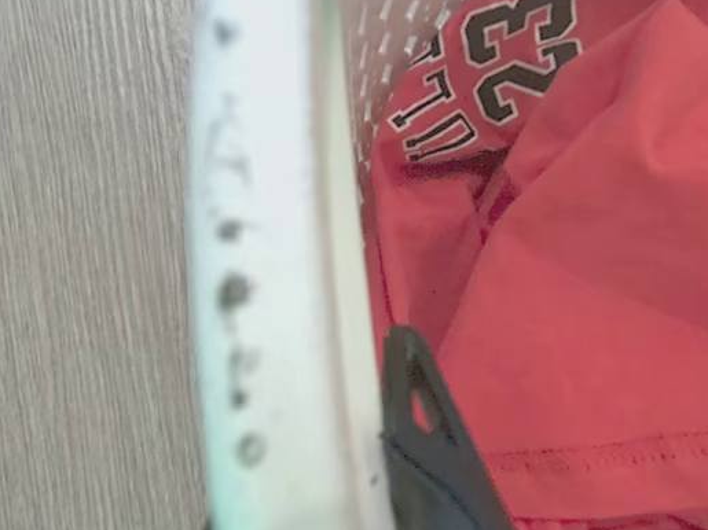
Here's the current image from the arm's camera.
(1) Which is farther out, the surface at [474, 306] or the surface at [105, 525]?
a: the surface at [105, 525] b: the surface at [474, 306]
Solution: a
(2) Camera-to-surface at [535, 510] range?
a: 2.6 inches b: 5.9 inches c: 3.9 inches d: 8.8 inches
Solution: b
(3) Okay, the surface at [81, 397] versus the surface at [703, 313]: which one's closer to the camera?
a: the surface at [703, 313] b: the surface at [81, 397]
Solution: a
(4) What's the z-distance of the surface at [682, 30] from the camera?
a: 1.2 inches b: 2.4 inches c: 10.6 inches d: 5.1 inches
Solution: d
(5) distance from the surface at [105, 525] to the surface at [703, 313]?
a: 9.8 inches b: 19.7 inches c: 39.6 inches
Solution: a
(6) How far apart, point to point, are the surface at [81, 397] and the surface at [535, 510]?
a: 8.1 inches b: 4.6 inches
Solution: a
